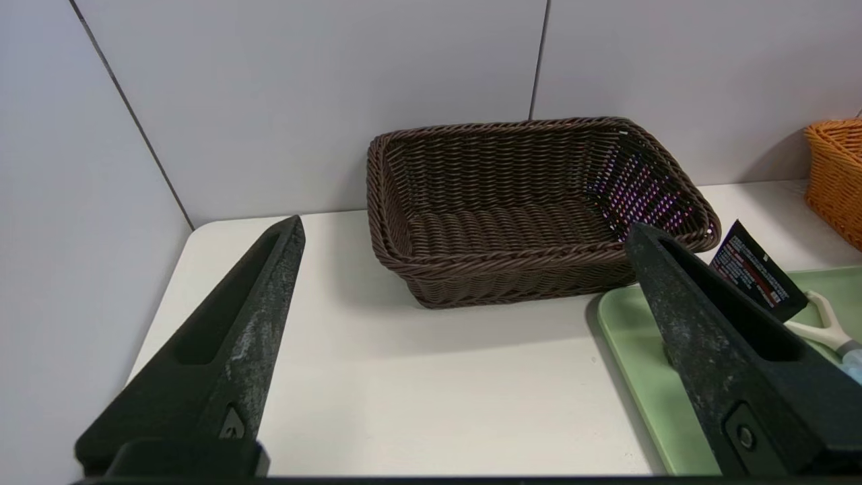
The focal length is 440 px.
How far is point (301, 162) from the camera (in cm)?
48.3
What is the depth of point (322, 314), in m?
0.424
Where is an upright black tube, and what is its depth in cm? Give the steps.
Position in the image: (757, 269)
Endpoints: (723, 241), (791, 318)
Apparent span = √((791 − 723)² + (318 − 241)²) = 103 px
Actual span ≈ 7.0 cm
Depth = focal length × actual span / apparent span = 440 × 7.0 / 103 = 29.9 cm
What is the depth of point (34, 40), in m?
0.311
